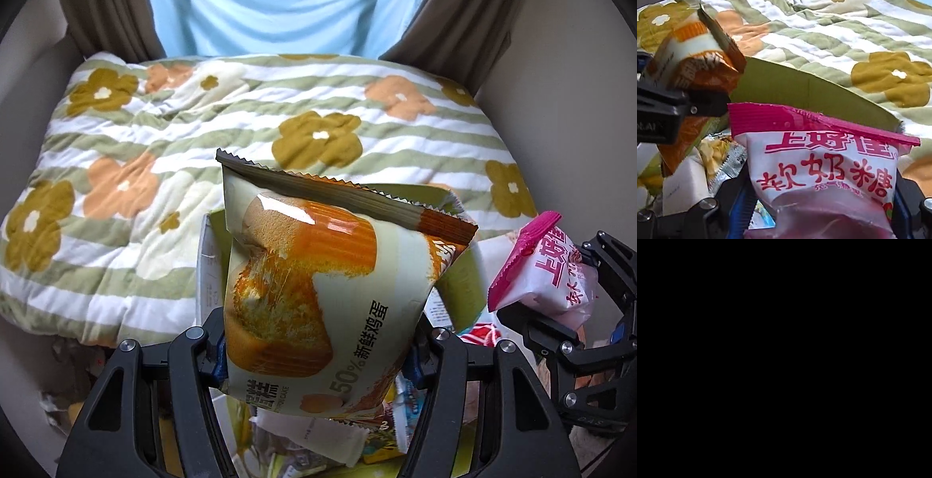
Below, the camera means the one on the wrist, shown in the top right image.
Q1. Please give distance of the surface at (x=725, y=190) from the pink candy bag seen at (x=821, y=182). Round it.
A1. 4 cm.

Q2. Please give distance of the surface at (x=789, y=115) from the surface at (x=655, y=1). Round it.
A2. 119 cm.

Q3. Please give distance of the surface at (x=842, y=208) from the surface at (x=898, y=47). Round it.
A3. 79 cm.

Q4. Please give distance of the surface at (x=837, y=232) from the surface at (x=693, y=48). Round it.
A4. 13 cm.

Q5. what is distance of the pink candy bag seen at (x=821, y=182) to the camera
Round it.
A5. 8 cm.

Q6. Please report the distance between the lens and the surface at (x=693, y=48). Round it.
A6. 13 cm.

